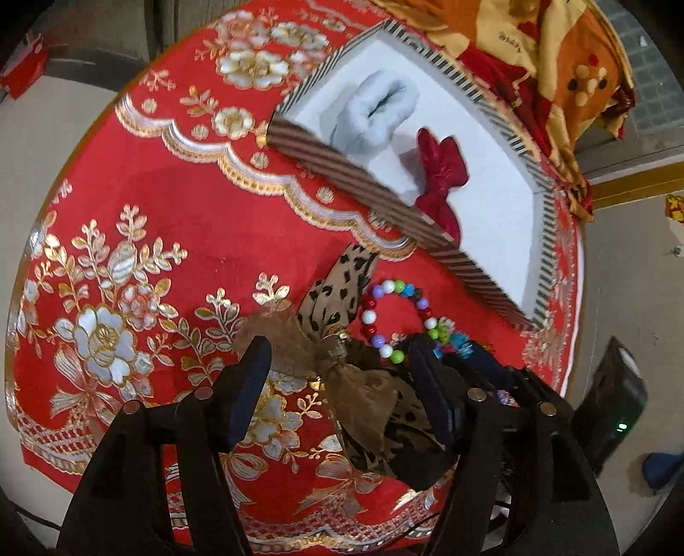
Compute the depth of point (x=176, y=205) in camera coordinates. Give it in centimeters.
13.8
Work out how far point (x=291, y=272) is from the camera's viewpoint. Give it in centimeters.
16.5
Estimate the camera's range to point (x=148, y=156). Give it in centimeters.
12.7
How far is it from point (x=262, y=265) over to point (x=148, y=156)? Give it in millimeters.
112
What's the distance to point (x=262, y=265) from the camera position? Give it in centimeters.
15.8
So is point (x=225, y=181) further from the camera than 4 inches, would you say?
Yep
